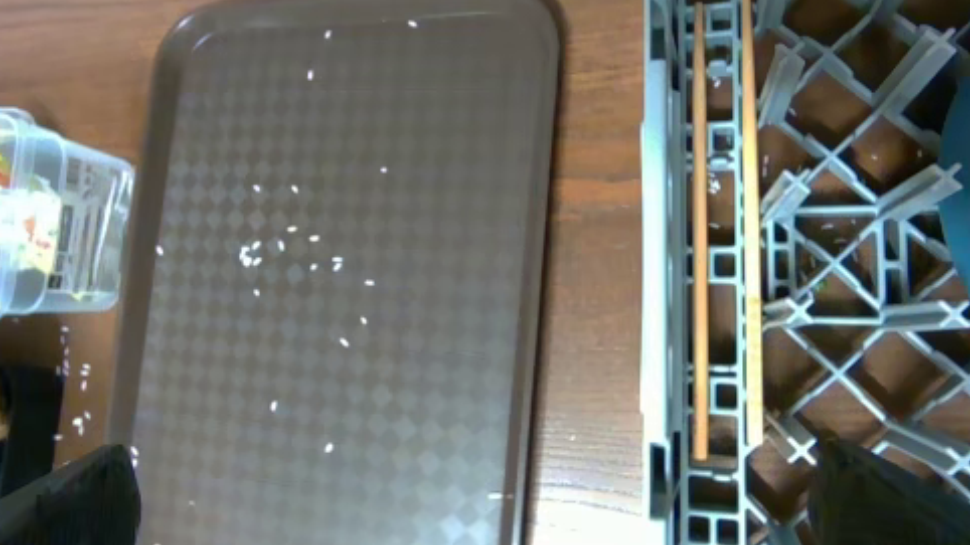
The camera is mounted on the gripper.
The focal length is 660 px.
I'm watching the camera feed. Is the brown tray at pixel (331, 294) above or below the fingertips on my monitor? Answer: In the 2D image, the brown tray at pixel (331, 294) is above the fingertips.
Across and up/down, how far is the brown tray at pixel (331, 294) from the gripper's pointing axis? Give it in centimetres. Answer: Aligning the claw with the brown tray at pixel (331, 294) in gripper coordinates takes 9.7 cm left and 12.5 cm down.
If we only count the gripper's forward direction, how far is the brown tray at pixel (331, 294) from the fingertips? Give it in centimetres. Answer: 30.1 cm more.
